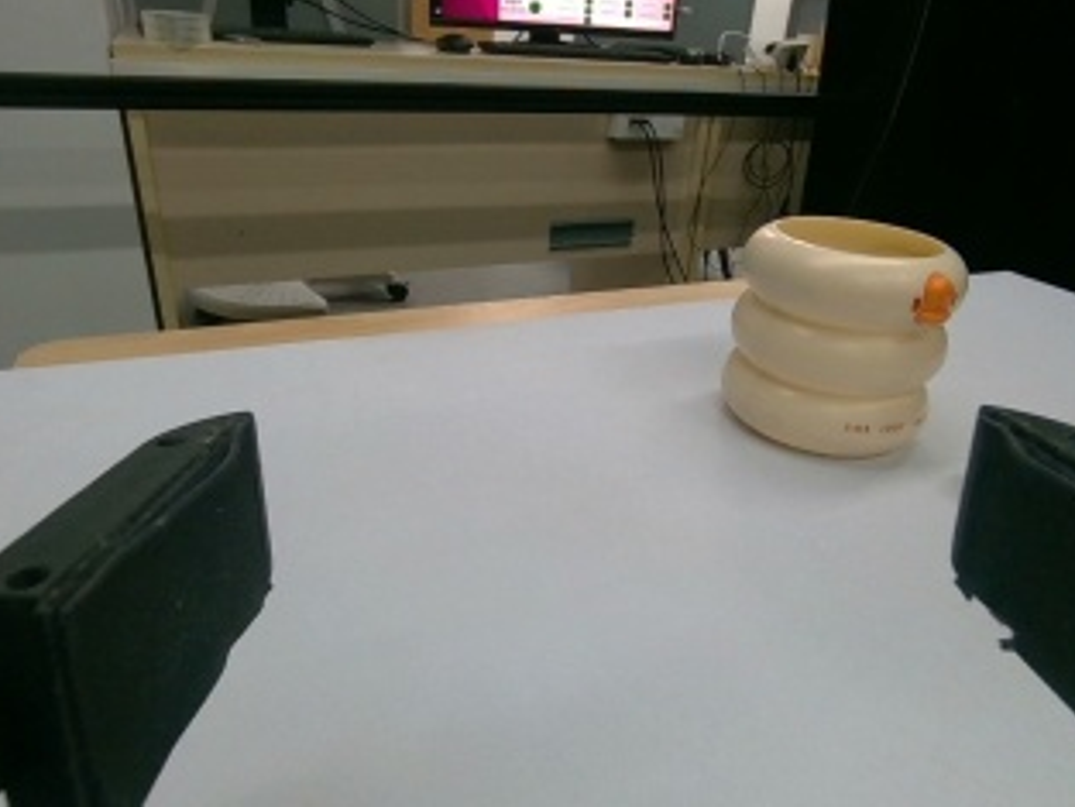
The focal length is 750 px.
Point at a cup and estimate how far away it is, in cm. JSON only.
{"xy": [853, 297], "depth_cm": 32.4}
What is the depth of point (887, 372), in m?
0.339
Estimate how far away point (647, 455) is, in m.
0.360
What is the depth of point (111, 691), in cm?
6.2
